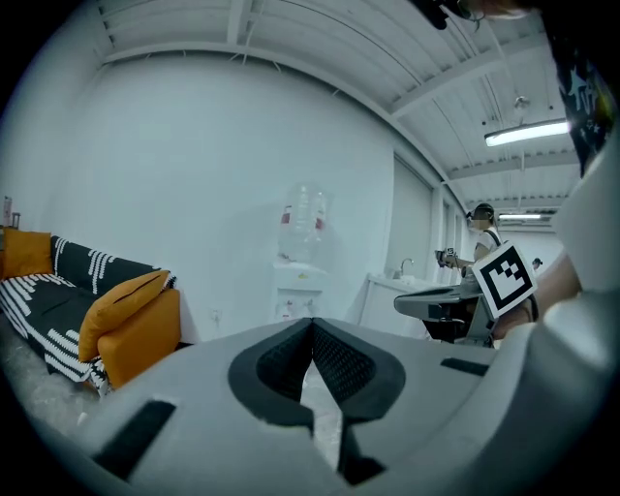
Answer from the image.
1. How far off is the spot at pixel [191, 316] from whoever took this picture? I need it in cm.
Roughly 81.3 centimeters from the viewpoint.
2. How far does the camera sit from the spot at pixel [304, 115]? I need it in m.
Somewhere near 1.048 meters.
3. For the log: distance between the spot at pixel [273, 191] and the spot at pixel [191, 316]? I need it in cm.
approx 108.6 centimeters
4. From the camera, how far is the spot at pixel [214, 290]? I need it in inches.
Estimated at 34.5 inches.
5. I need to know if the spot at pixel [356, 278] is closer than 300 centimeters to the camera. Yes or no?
Yes
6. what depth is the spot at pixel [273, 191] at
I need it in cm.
Estimated at 100.1 centimeters.
